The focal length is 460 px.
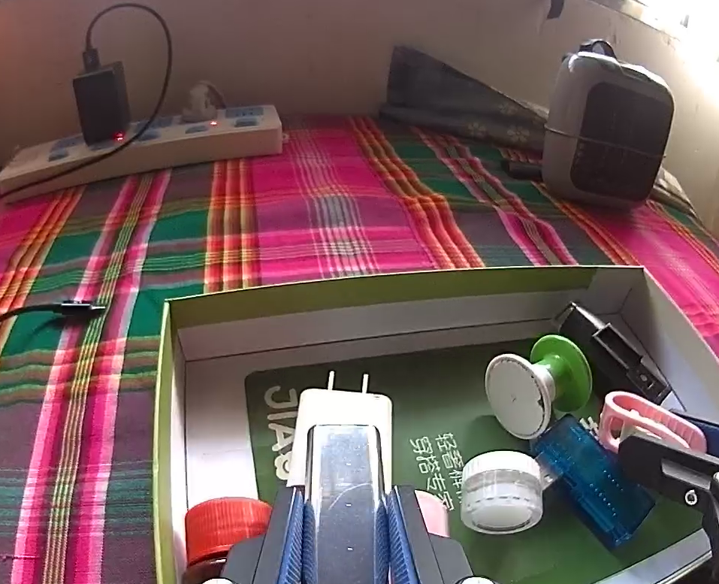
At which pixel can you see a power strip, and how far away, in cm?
(147,149), 34.0 cm

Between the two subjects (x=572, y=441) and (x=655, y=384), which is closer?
(x=572, y=441)

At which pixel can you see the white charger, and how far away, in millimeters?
(342, 409), 152 millimeters

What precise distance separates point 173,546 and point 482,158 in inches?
15.95

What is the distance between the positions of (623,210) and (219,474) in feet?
1.326

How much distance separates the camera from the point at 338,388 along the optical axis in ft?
0.603

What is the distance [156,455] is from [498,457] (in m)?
0.104

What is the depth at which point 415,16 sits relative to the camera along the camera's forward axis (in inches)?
16.59

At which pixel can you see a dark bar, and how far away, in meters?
(346, 533), 0.102 meters

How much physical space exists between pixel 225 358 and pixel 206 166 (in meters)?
0.222

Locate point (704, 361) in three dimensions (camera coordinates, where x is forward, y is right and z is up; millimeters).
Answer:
(181, 171, -25)

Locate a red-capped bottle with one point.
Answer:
[226, 533]

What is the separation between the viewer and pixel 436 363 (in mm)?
199

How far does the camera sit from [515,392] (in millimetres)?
163

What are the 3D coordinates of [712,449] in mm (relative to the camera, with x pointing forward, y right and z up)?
(131, 136, -51)

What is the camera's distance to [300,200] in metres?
0.308

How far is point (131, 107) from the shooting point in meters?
0.410

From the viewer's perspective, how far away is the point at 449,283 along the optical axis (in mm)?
198

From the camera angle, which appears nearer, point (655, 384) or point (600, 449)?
point (600, 449)

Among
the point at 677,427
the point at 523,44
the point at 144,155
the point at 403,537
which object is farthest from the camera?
the point at 523,44

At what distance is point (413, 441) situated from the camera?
167 mm
